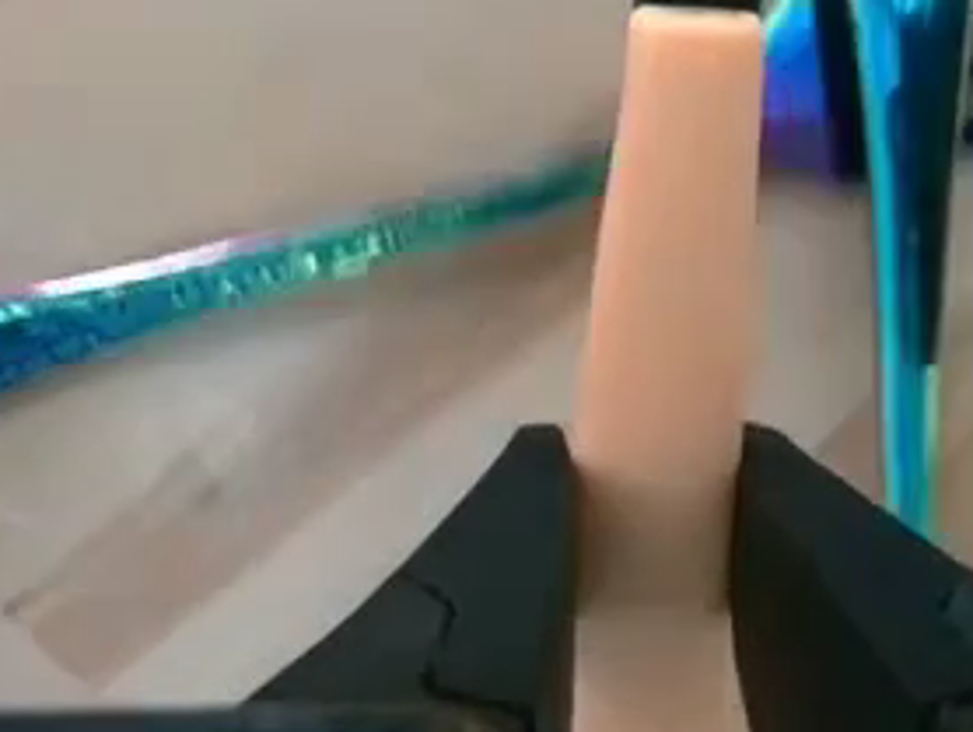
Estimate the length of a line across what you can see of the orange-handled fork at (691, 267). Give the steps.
True span ≈ 1.3 cm
Edge pixels: (595, 260), (755, 272)
Span in pixels = √((755 − 595)² + (272 − 260)²) = 160 px
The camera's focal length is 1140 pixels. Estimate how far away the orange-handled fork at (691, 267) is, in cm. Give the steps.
Depth = focal length × true span / span in pixels = 1140 × 1.3 / 160 = 9.3 cm
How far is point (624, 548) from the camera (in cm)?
9.4
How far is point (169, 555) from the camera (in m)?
0.149
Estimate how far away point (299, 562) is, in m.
0.148
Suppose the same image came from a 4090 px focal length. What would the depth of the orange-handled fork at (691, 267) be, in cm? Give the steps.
Depth = focal length × true span / span in pixels = 4090 × 1.3 / 160 = 33.2 cm
